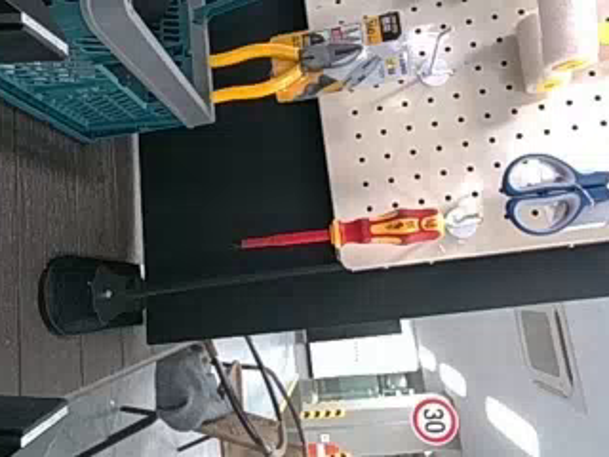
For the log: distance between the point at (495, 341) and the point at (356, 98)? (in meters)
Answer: 4.115 m
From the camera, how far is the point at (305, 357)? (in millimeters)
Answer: 4669 mm
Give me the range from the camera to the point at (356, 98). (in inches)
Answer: 19.5 in
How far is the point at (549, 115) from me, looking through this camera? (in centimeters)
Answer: 47.4 cm
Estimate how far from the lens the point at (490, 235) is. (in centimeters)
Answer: 46.4 cm
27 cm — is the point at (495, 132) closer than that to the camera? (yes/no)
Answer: no
